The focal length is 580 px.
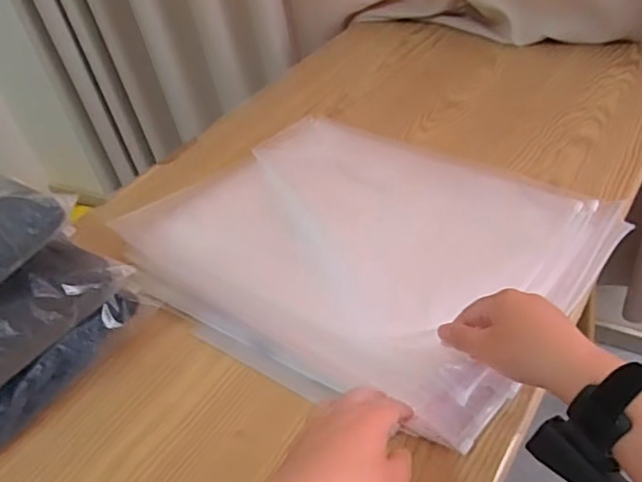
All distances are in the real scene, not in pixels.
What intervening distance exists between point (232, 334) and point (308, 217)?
6.05 inches

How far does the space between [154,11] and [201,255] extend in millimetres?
858

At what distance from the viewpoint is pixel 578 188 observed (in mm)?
672

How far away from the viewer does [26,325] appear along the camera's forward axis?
472 millimetres

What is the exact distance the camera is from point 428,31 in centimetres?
107.5

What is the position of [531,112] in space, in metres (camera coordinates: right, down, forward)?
(0.293, -0.175, 0.811)

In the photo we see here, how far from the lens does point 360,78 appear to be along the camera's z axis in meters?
0.975

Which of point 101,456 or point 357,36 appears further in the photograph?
point 357,36

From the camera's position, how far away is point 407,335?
1.668 ft

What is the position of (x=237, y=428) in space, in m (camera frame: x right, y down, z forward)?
(-0.068, 0.155, 0.472)

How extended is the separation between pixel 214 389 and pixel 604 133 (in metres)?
0.581

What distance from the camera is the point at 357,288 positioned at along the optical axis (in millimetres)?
555

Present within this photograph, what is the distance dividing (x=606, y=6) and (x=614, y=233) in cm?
51.0

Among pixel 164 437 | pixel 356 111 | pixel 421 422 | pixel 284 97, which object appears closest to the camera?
pixel 421 422

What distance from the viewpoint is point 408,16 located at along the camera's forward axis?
113.2cm

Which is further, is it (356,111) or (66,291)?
(356,111)

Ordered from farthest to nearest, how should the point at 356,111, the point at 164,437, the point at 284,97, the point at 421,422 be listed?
the point at 284,97
the point at 356,111
the point at 164,437
the point at 421,422

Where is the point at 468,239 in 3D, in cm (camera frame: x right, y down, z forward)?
(14.8, 0.0, 57.5)

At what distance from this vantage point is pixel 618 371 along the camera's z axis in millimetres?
334

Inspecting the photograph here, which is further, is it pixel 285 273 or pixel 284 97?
pixel 284 97

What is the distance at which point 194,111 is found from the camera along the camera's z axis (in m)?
1.393

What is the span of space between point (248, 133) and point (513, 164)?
0.374 m

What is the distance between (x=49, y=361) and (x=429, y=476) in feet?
1.109
